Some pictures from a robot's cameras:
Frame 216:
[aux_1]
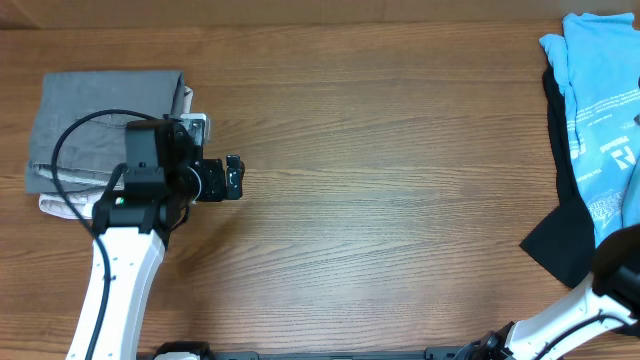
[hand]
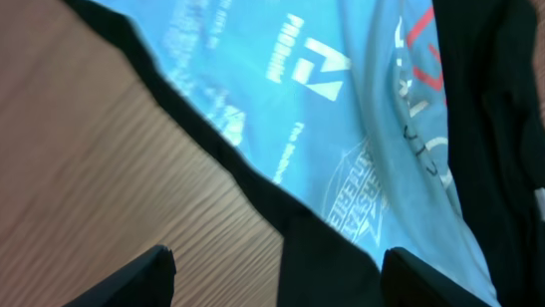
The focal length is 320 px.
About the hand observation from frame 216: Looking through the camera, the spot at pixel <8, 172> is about 33.6 cm away.
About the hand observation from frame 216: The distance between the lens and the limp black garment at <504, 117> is 25.3 cm.
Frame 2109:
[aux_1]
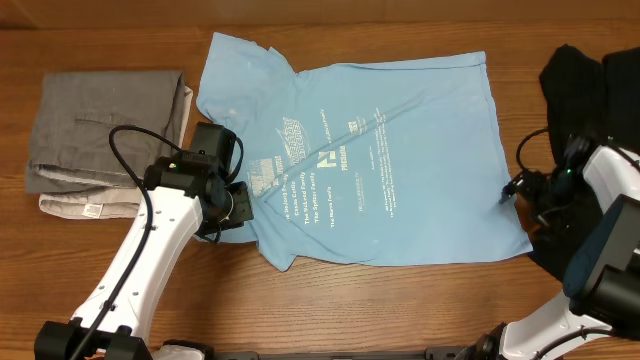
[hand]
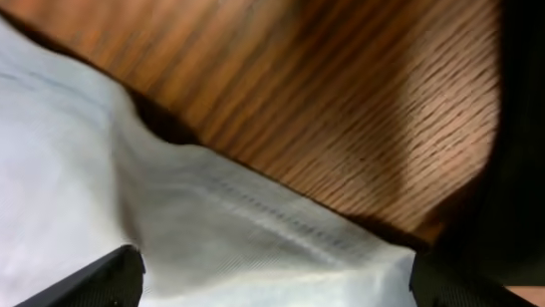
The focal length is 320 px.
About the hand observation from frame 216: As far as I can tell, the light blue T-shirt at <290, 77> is 27.3 cm from the camera.
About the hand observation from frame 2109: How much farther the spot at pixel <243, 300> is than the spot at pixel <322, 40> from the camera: 6.5 cm.
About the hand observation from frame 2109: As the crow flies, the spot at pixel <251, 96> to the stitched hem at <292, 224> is 5.1 cm.
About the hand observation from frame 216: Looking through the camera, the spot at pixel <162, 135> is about 31.6 cm away.
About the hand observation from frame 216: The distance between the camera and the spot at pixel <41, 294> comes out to 35.3 cm.
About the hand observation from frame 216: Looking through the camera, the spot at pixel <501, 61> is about 24.8 cm away.
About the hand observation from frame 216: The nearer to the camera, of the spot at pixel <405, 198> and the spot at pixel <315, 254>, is the spot at pixel <405, 198>.
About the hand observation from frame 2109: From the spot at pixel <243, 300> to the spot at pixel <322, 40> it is 11.7 cm.
